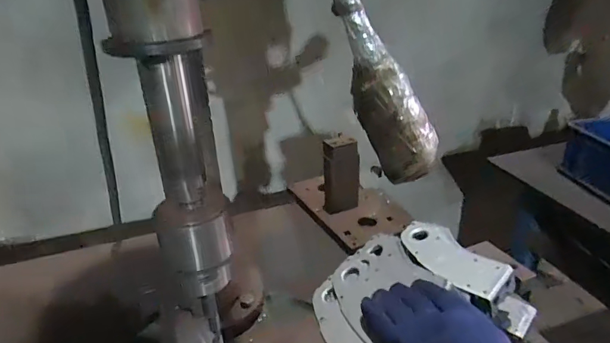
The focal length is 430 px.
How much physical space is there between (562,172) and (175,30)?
105.6cm

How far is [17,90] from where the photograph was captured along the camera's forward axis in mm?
1114

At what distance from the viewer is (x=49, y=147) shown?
119.3 centimetres

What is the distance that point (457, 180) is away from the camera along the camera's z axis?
171.4cm

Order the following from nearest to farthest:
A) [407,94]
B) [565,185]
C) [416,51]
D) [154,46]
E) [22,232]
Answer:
[154,46]
[407,94]
[565,185]
[22,232]
[416,51]

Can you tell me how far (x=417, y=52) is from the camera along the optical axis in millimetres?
1539

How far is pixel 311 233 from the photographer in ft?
2.866

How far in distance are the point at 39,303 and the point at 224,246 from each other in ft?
1.832

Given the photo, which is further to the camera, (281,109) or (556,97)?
(556,97)

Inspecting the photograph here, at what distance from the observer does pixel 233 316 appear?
0.576 metres

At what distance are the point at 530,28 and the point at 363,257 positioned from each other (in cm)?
119.5

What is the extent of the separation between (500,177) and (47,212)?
1.268 m

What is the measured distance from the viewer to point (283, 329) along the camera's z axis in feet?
1.890

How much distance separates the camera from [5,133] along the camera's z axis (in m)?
1.129

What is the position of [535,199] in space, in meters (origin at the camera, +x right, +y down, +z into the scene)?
(0.573, 0.070, 1.063)

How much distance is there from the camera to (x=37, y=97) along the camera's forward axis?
114.4 centimetres

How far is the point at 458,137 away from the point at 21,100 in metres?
1.435

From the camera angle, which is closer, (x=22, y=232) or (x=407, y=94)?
(x=407, y=94)

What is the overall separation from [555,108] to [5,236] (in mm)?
1854

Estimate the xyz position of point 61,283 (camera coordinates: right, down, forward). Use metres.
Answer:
(-0.413, 0.190, 0.726)

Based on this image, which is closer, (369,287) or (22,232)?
(369,287)

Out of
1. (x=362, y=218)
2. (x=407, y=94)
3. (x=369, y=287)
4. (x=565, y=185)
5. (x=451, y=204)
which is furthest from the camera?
(x=451, y=204)

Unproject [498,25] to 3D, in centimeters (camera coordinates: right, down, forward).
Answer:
(64.0, -48.1, 141.4)
